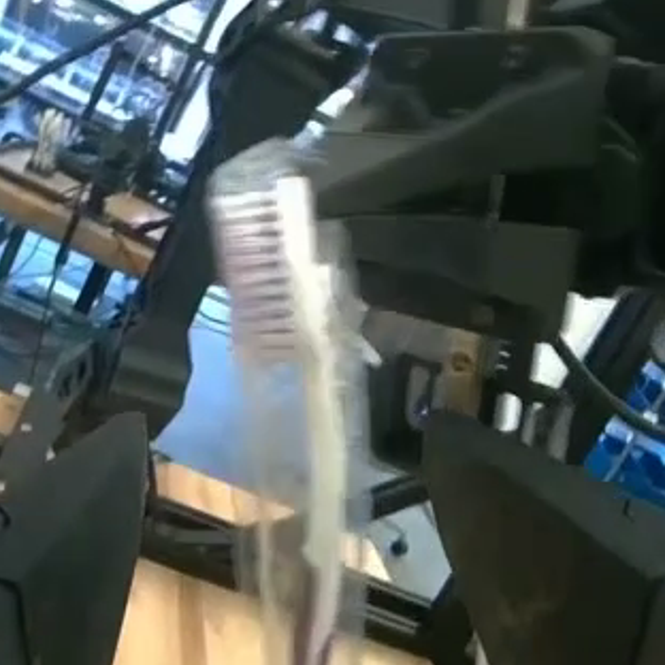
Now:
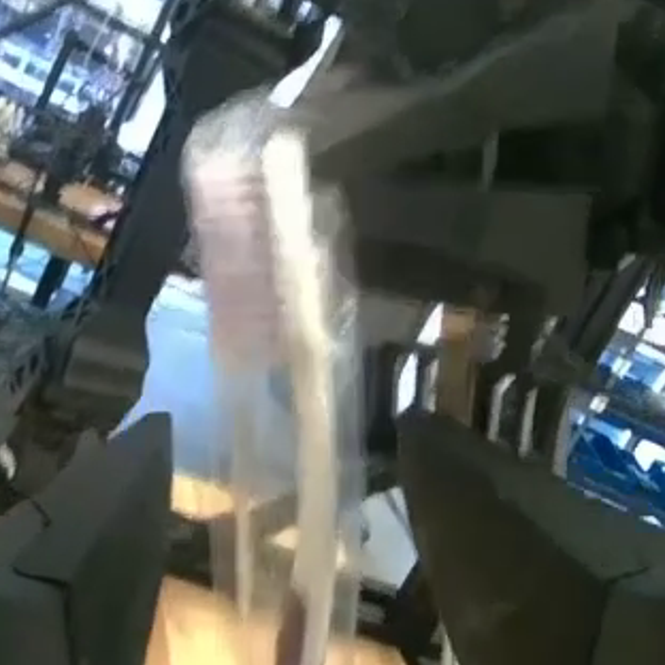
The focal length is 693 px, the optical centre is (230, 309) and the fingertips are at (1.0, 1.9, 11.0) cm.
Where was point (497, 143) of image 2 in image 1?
[504, 181]
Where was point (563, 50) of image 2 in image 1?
[556, 104]
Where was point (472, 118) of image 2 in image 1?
[469, 162]
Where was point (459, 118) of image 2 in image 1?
[457, 162]
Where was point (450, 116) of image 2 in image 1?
[449, 160]
